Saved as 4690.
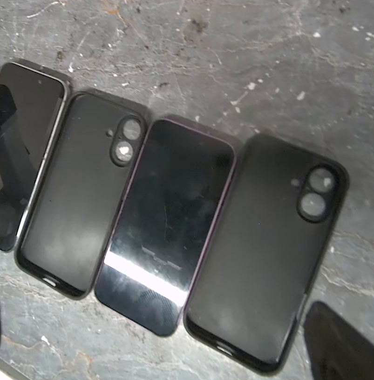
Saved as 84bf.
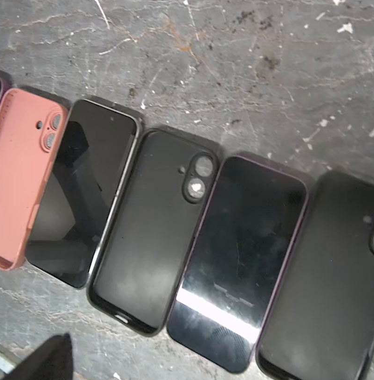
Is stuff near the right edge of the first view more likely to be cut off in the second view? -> yes
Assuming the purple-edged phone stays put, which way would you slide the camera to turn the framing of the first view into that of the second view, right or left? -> left
